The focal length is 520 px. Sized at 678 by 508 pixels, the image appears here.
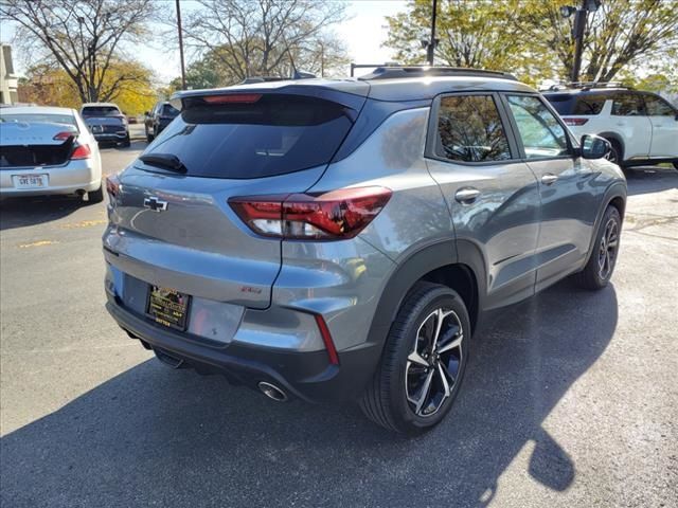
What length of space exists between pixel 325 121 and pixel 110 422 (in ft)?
6.37

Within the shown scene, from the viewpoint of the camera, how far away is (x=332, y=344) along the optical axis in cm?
203

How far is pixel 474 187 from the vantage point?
258cm

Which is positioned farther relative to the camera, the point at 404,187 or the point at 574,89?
the point at 574,89

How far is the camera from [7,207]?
27.2 ft

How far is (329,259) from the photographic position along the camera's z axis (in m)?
1.97

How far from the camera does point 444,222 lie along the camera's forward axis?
238cm

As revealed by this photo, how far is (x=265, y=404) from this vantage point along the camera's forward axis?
2883 millimetres

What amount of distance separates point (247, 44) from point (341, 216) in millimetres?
32698

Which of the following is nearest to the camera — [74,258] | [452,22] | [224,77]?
[74,258]

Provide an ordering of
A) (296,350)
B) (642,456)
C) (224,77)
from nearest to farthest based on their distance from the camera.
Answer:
(296,350)
(642,456)
(224,77)

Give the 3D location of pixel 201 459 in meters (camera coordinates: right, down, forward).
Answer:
(-0.65, 0.97, 2.45)

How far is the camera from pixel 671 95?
69.5ft

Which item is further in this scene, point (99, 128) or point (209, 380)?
point (99, 128)

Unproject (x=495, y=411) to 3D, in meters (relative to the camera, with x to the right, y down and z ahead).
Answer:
(0.84, 0.84, 2.78)

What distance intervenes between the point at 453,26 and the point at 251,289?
2461 cm

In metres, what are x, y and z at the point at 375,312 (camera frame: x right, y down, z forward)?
(0.15, 0.24, 2.12)

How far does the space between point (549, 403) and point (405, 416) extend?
0.94 metres

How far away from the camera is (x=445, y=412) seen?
2656 mm

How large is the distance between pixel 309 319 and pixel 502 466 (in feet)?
3.85

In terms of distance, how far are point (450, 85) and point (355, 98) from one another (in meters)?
0.71

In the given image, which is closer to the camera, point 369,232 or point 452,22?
point 369,232

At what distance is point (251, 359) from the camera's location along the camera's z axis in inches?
81.4
